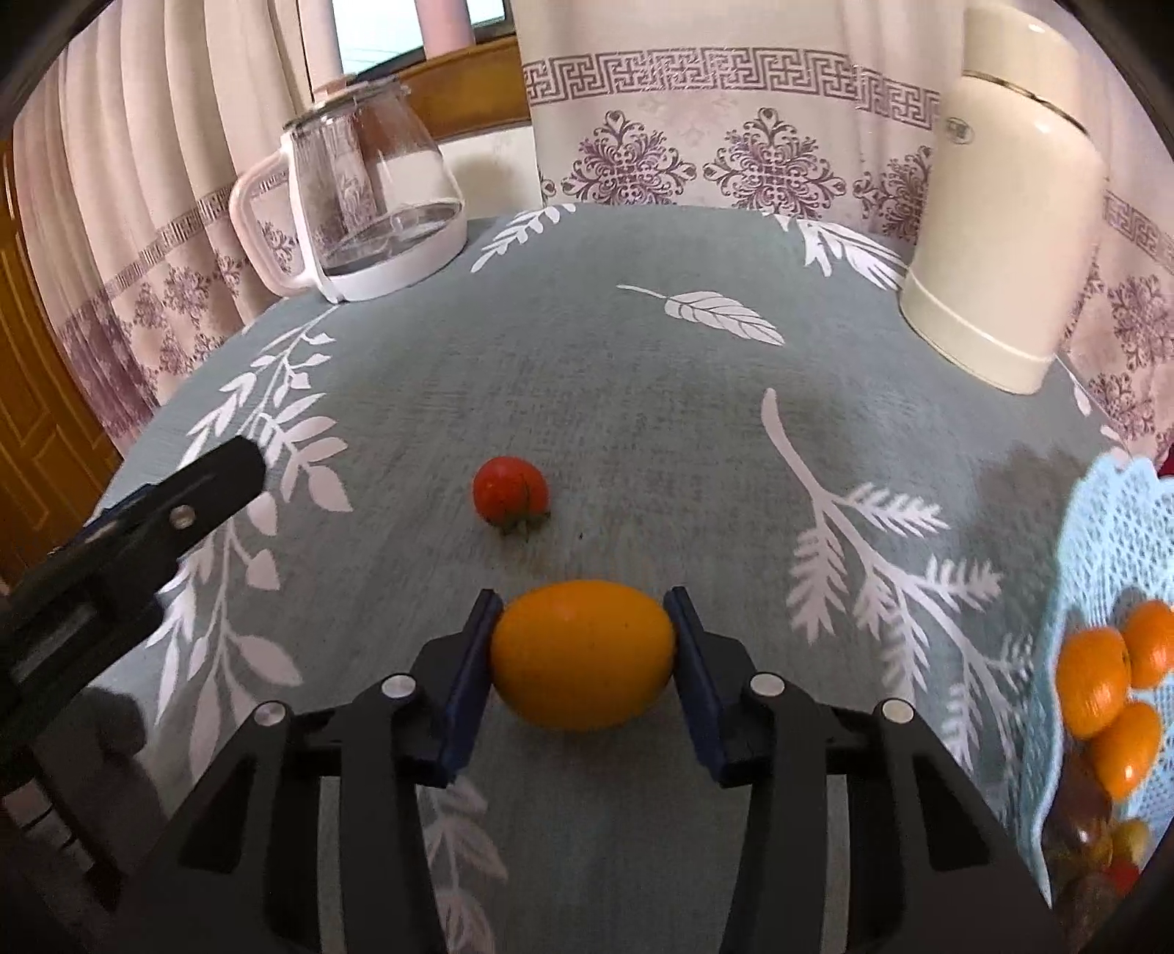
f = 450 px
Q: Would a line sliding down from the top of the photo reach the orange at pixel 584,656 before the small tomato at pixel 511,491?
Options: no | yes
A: no
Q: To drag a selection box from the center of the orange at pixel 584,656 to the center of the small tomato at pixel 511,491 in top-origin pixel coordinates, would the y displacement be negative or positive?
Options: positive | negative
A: negative
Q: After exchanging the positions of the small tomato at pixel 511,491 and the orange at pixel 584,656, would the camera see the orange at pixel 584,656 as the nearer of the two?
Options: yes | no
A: no
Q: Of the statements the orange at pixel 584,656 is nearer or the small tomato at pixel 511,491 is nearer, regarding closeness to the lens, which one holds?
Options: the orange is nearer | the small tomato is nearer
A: the orange is nearer
